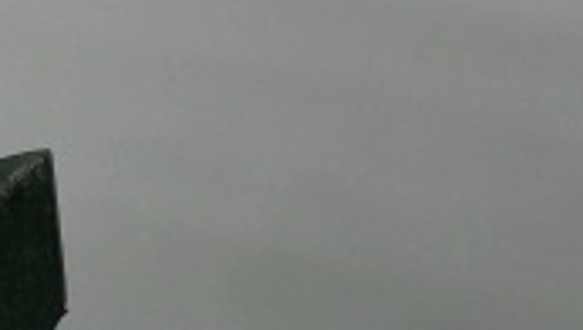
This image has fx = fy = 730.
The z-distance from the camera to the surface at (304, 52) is 6.3 inches.
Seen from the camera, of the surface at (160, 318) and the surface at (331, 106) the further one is the surface at (331, 106).
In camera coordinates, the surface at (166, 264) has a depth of 5.3 inches.
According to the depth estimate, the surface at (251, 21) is 6.4 inches from the camera.
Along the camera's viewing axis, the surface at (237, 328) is 5.0 inches out.
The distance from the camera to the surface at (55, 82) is 6.1 inches.
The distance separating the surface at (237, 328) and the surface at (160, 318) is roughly 0.5 inches.
